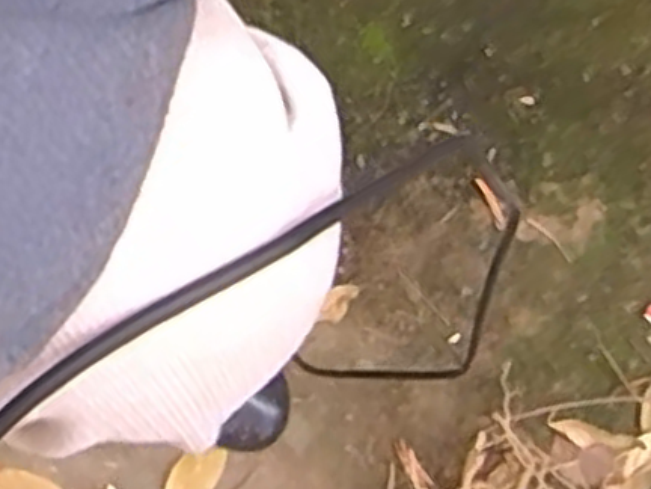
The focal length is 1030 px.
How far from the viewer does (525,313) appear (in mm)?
710

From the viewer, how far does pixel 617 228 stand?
2.358 feet

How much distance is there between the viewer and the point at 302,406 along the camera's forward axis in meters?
0.701

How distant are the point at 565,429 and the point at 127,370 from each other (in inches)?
19.62

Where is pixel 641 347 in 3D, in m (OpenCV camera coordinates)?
(0.212, 0.069, 0.701)

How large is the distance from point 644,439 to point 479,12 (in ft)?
1.058

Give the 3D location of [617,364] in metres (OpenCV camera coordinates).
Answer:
(0.195, 0.080, 0.696)

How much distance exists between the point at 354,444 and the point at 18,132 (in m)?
0.550

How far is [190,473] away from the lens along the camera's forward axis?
0.676m

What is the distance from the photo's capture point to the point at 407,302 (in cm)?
71.3

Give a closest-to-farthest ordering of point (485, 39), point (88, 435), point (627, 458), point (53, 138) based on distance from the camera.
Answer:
point (53, 138)
point (88, 435)
point (627, 458)
point (485, 39)

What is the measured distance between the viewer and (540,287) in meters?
0.714

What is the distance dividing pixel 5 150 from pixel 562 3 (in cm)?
64.8

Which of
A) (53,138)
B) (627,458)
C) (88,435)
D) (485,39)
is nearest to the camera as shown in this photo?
(53,138)

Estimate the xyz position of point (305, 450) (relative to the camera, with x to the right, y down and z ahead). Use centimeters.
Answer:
(-1.3, 13.6, 69.2)

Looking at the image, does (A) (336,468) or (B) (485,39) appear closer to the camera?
(A) (336,468)

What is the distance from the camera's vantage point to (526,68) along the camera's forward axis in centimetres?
74.2

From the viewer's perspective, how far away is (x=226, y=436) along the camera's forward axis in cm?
66.2

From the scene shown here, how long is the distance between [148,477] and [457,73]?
0.356 metres

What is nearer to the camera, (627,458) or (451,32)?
(627,458)

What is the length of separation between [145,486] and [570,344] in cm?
29.6

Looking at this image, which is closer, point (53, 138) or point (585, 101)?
point (53, 138)

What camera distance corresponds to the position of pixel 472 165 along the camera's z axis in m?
0.730
